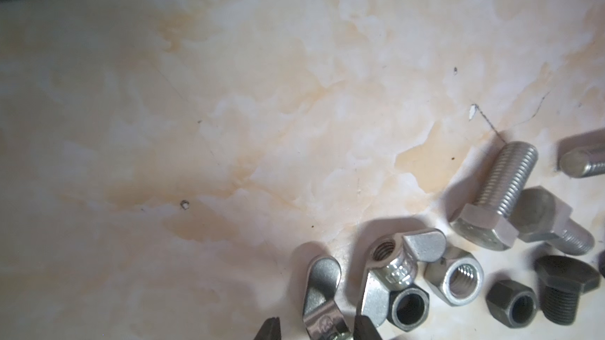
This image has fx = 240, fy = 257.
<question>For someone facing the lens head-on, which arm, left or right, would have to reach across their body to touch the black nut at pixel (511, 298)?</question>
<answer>right</answer>
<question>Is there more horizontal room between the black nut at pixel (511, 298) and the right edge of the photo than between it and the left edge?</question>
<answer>no</answer>
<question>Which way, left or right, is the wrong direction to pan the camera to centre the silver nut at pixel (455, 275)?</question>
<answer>left</answer>
